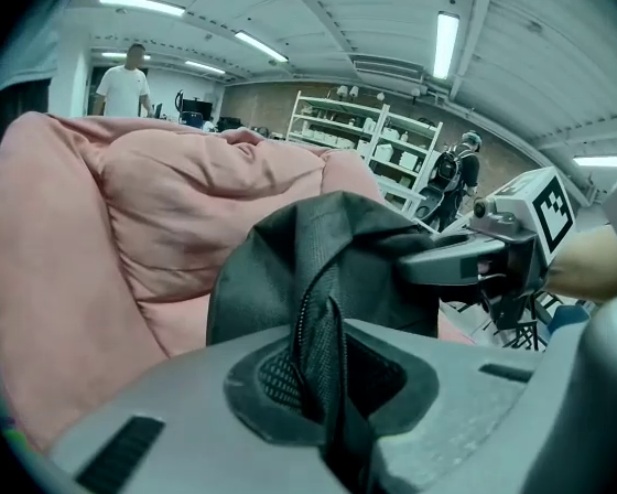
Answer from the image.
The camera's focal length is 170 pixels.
true distance pixel 425,100 to pixel 354,115: 145 centimetres
3D distance between pixel 268,204 and pixel 331,107: 388 centimetres
pixel 252,115 depth: 384 centimetres
real distance pixel 323,138 to pixel 252,115: 248 centimetres
depth of pixel 354,115: 269 centimetres
camera depth of pixel 268,204: 25 centimetres
pixel 323,138 depth from viewpoint: 310 centimetres
pixel 398,143 z-depth: 241 centimetres
